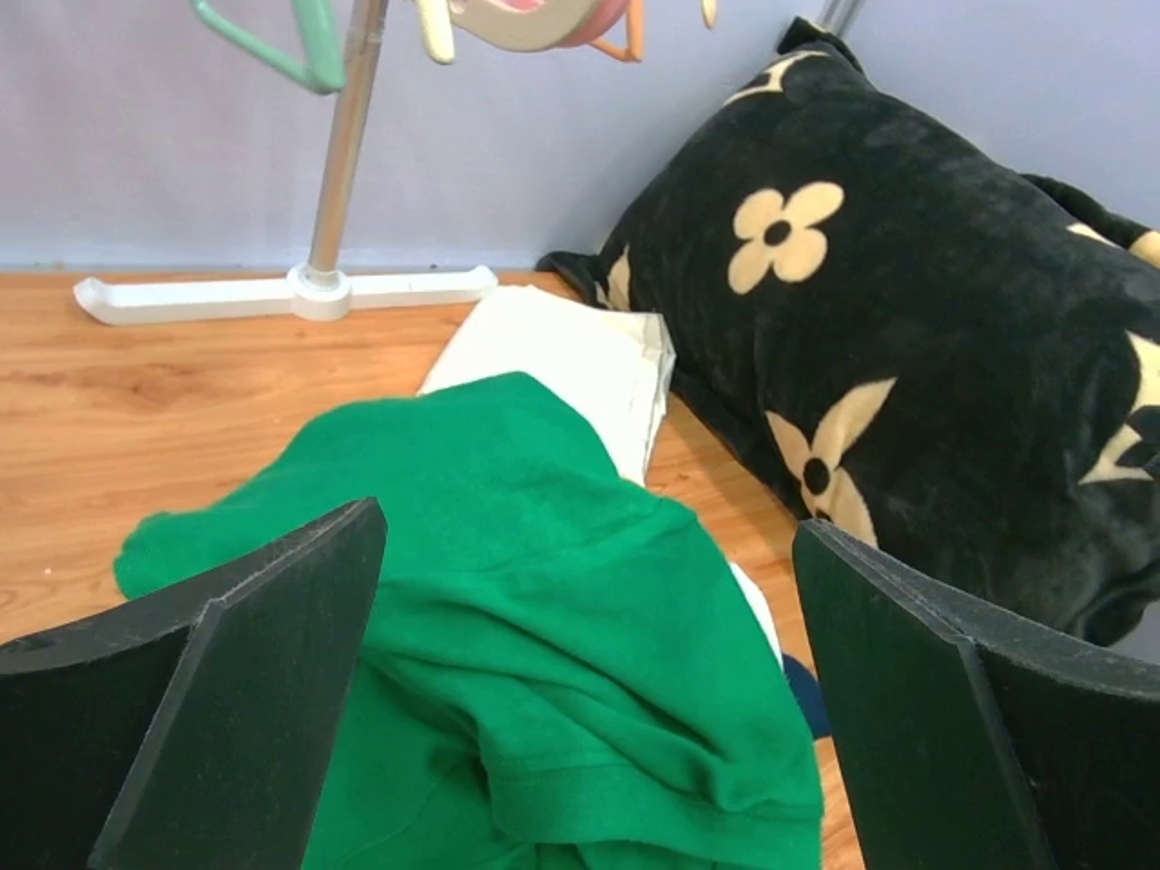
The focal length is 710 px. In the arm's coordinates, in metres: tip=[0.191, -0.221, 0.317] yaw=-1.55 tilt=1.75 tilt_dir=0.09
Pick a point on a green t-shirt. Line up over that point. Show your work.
Green t-shirt: pixel (573, 702)
Spot straight below the gripper: (514, 674)
Offset right in the picture ≈ 0.017 m
Offset up in the picture ≈ -0.002 m
Picture right, in the arm's axes = (cos(yaw), sin(yaw)) = (cos(-1.55), sin(-1.55)) = (0.021, -1.000)
Picture up, in the arm's axes = (-sin(yaw), cos(yaw)) = (1.000, 0.021)
Move = offset right * picture right + offset up * picture up = 0.017 * (0.021, -1.000) + (-0.002) * (1.000, 0.021) = (-0.002, -0.017) m
Target = tip + move = (0.191, -0.221) + (-0.002, -0.017) = (0.189, -0.238) m
Distance to move = sqrt((-0.002)^2 + (-0.017)^2) = 0.017 m
Lined up before moving (within 0.02 m)? 0.017 < 0.02, so yes
